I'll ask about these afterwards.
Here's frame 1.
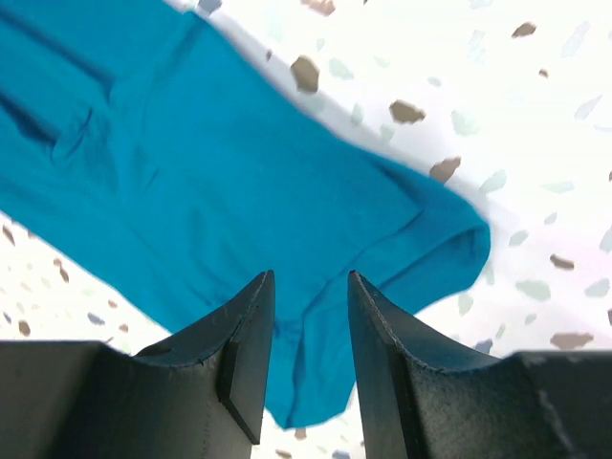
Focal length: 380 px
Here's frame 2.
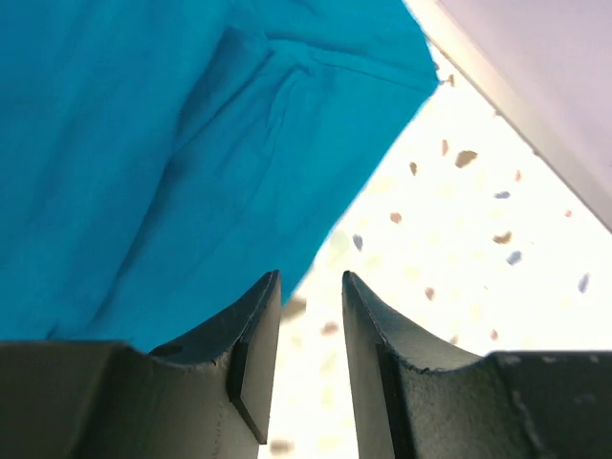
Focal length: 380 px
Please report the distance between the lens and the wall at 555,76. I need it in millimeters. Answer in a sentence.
The camera is 275 millimetres from the wall at 555,76.

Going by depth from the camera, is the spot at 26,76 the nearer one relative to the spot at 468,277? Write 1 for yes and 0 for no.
1

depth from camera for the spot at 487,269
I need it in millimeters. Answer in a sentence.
Its depth is about 296 millimetres.

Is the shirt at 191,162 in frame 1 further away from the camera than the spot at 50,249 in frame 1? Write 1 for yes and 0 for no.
0

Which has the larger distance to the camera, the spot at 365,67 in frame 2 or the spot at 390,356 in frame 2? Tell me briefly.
The spot at 365,67 in frame 2, by depth.

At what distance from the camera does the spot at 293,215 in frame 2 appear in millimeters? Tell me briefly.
Looks like 229 millimetres.

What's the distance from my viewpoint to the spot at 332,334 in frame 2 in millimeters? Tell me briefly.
Estimated at 260 millimetres.

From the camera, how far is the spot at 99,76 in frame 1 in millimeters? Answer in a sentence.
The depth is 246 millimetres.

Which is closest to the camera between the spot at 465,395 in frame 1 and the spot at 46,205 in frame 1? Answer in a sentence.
I'd say the spot at 465,395 in frame 1.

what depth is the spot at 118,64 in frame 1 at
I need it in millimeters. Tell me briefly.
241 millimetres, roughly.

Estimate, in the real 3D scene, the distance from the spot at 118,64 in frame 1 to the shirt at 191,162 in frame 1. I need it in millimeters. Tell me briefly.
Best guess: 79 millimetres.

